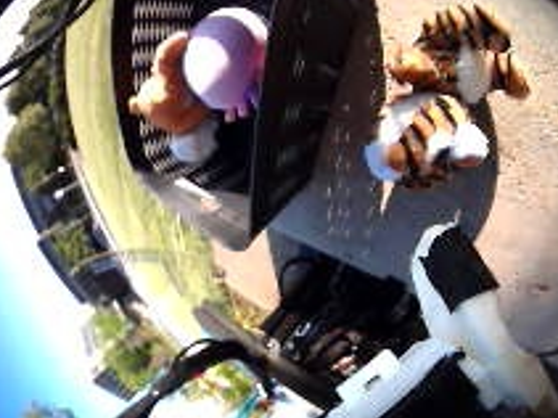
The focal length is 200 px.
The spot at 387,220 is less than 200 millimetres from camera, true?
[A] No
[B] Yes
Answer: [A] No
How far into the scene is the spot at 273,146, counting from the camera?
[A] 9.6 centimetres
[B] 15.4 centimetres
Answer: [B] 15.4 centimetres
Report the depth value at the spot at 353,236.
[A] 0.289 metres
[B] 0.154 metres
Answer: [A] 0.289 metres
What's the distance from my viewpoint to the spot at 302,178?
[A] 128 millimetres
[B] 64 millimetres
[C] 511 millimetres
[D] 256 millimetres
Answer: [D] 256 millimetres
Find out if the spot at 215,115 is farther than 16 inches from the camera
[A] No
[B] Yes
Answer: [A] No
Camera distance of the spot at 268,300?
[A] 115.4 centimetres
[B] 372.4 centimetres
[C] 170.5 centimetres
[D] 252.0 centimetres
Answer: [C] 170.5 centimetres
